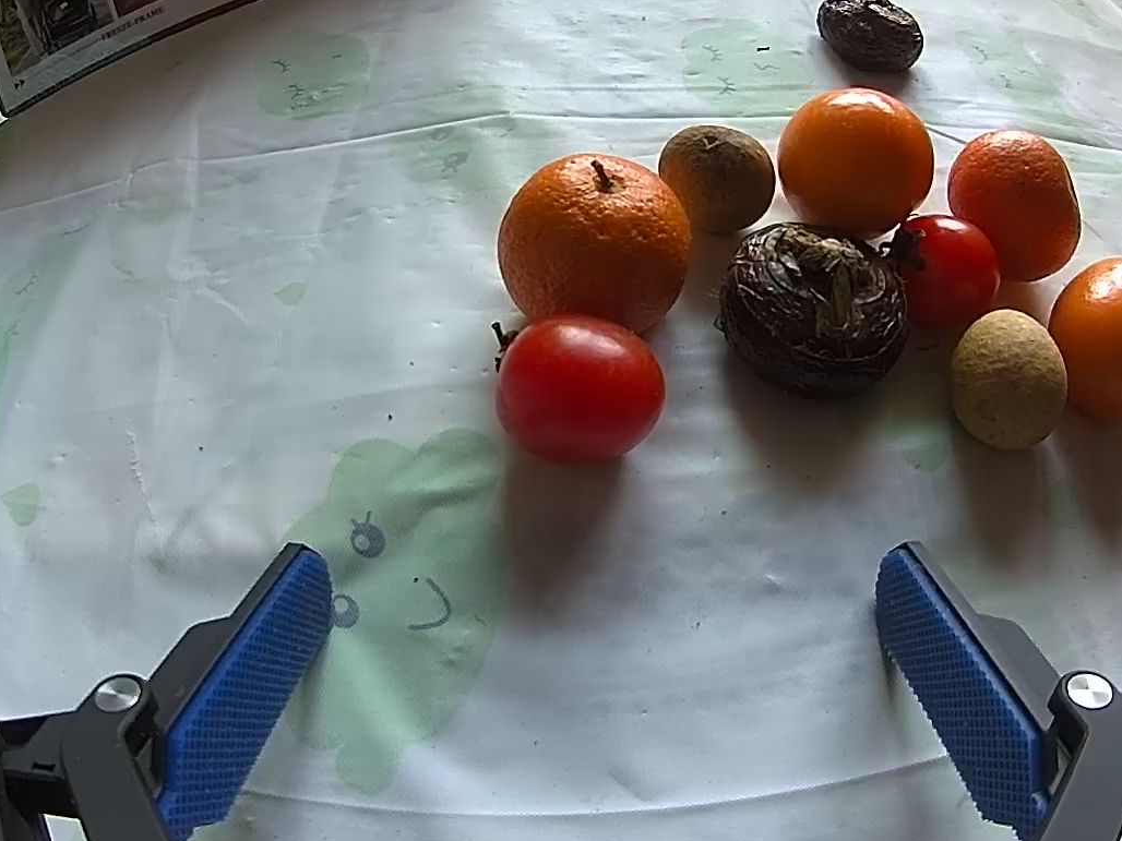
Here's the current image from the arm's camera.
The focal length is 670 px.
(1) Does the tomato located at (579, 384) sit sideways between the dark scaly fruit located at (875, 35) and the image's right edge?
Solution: no
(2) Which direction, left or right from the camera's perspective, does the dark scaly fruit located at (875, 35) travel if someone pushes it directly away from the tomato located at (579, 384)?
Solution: right
